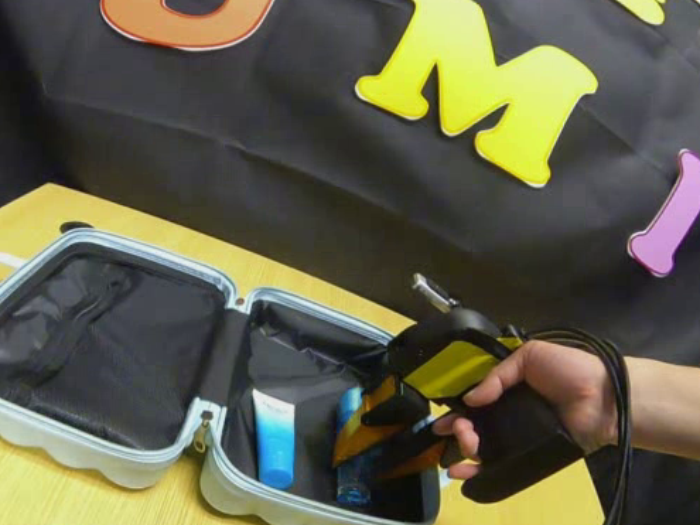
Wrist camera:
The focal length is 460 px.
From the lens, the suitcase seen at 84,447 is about 9.4 in away.
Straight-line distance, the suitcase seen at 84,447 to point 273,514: 6.3 in.
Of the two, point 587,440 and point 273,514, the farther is point 273,514.
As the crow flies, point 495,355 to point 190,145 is 22.2 in.
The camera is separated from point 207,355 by 15.4 in.
